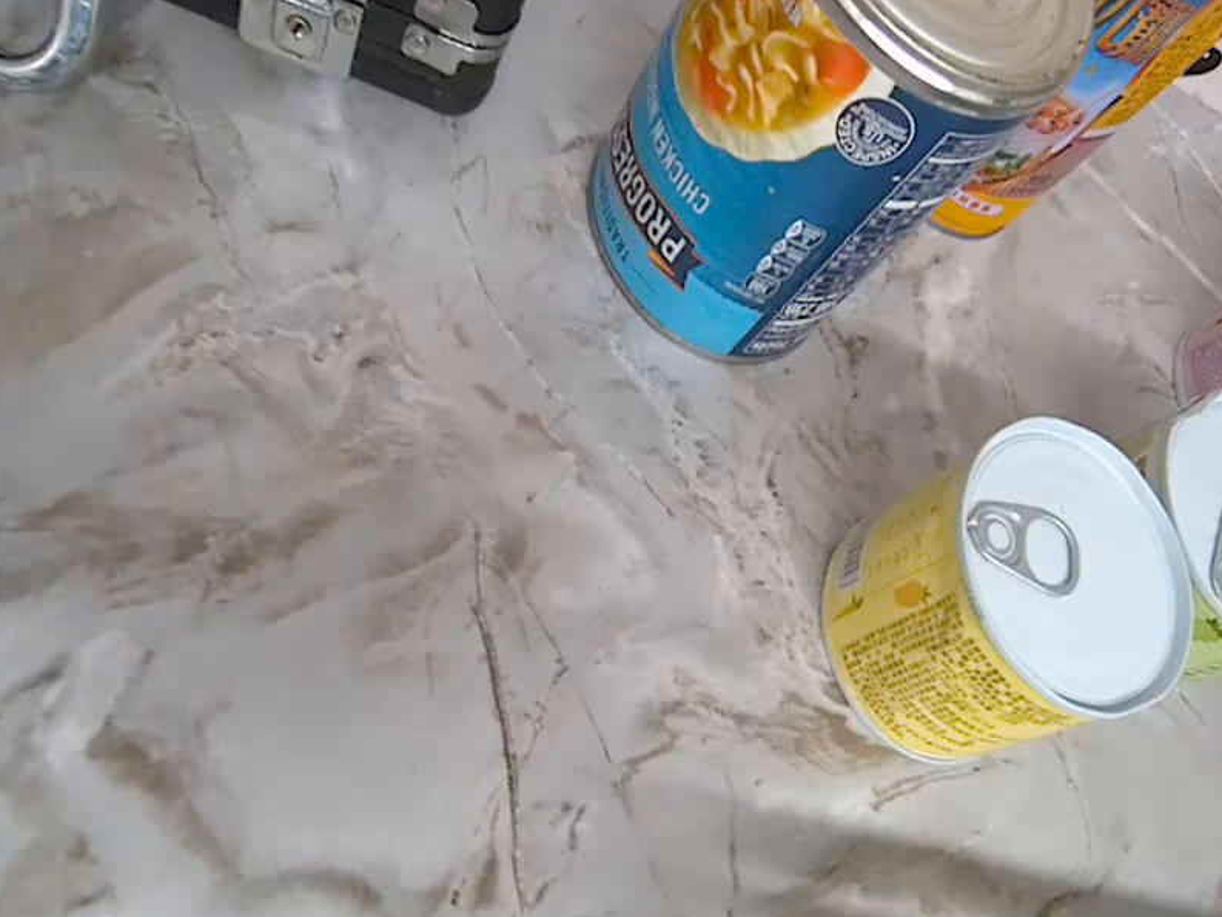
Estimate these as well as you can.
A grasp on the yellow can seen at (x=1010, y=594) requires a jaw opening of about 6.5 centimeters.
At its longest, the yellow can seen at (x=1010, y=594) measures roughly 9.5 centimeters.
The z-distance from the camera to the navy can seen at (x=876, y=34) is 21.3 centimeters.
